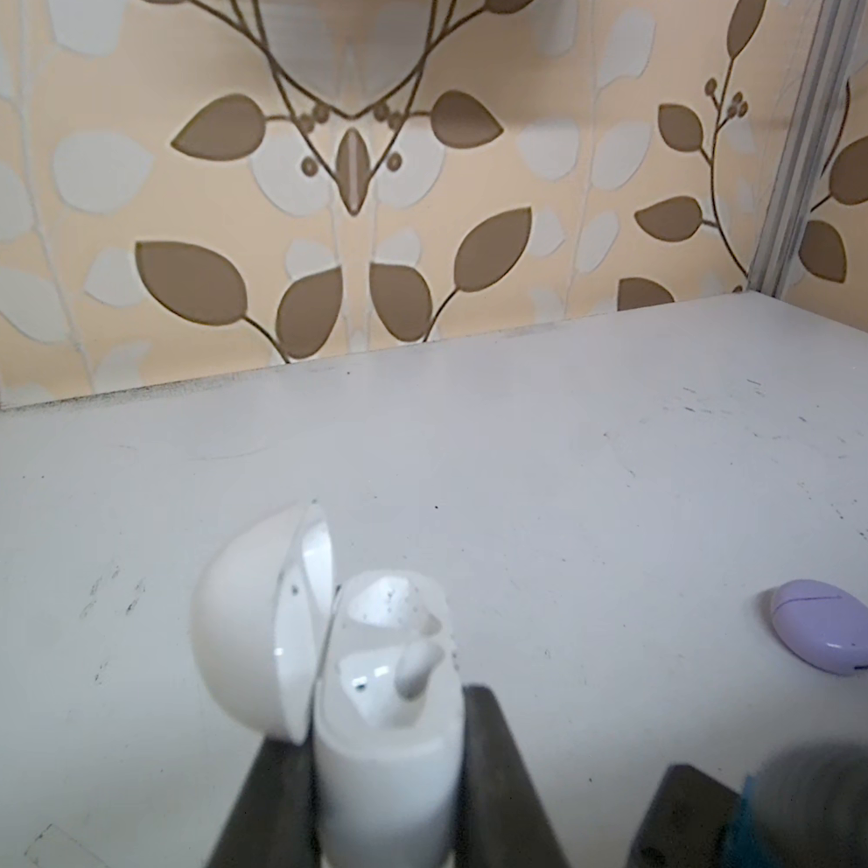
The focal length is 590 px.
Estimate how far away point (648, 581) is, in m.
0.349
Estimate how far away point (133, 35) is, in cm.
48.2
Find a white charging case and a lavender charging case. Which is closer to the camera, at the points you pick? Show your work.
White charging case: pixel (341, 665), depth ≈ 8.1 cm
Lavender charging case: pixel (825, 625), depth ≈ 29.7 cm
Comparison: 8.1 < 29.7
Answer: white charging case
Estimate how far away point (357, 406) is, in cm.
53.5
